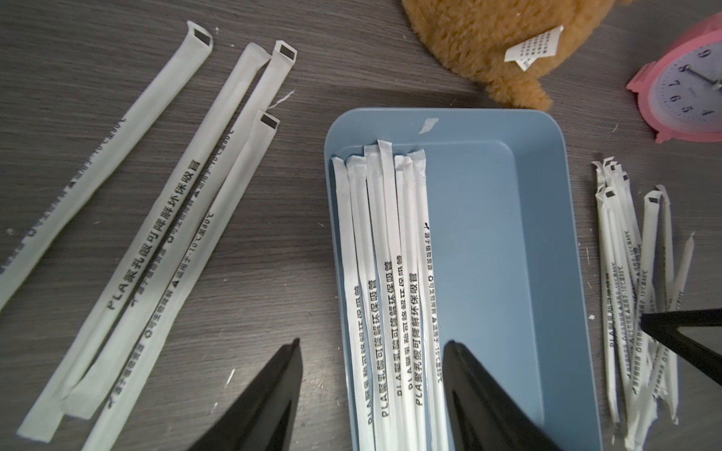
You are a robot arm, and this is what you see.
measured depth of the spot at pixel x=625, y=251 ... 0.257 m
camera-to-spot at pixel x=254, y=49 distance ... 0.171 m
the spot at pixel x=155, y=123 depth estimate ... 0.155 m
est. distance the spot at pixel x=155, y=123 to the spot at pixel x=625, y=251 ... 0.416 m
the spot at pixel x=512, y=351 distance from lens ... 0.212 m
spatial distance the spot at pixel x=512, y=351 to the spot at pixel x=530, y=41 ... 0.213 m
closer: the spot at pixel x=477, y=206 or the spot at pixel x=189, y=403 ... the spot at pixel x=189, y=403
